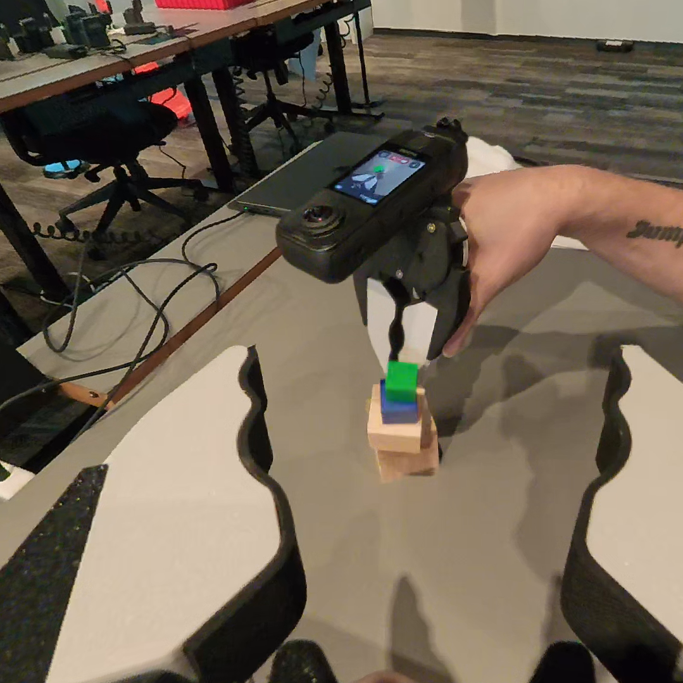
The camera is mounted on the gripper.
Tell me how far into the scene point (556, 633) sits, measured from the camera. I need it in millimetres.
305 millimetres
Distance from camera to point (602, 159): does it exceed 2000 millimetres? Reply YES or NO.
YES
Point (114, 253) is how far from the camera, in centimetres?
248.3 centimetres
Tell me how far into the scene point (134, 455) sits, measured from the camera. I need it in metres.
0.095 metres
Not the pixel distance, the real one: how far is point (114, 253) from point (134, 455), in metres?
2.579 metres
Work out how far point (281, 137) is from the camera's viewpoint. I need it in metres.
3.394 metres
